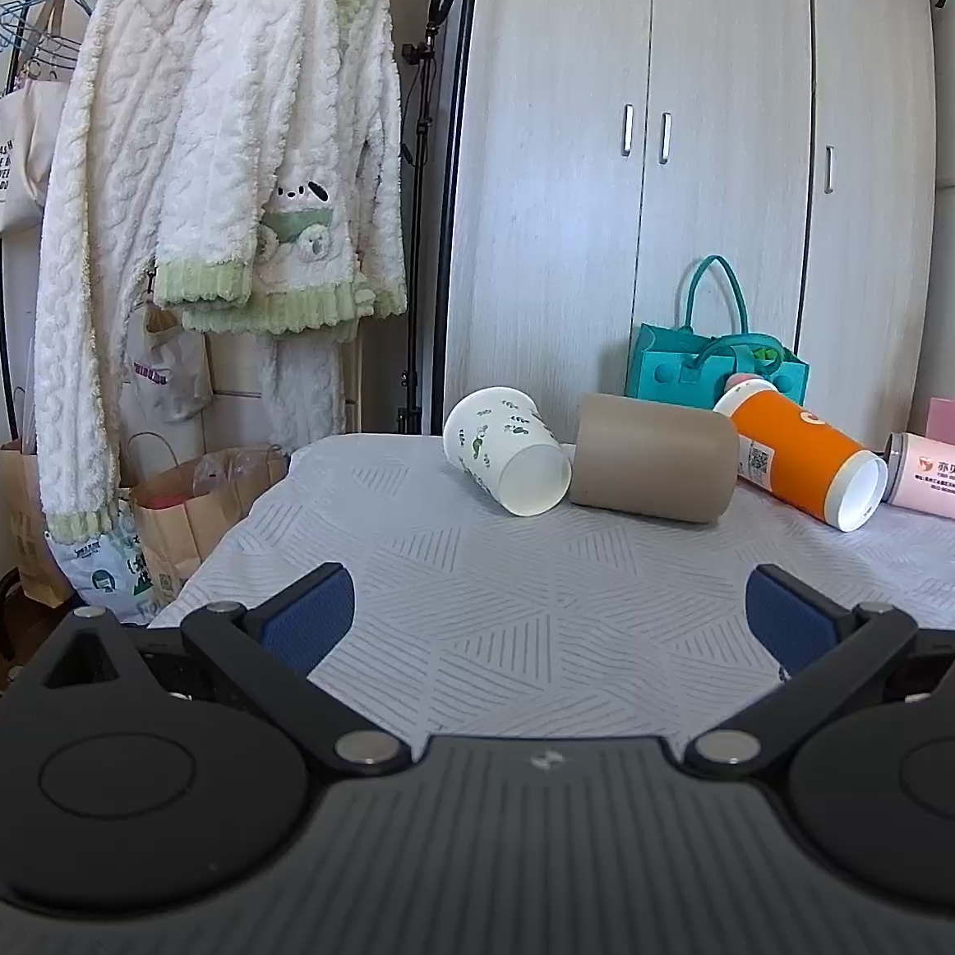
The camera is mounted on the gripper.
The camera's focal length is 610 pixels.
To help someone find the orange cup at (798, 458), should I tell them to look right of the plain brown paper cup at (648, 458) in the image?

Yes

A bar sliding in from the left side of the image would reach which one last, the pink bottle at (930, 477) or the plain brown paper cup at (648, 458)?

The pink bottle

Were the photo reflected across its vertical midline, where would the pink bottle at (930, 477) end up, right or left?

Left

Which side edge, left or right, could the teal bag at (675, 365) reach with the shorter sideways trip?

Right

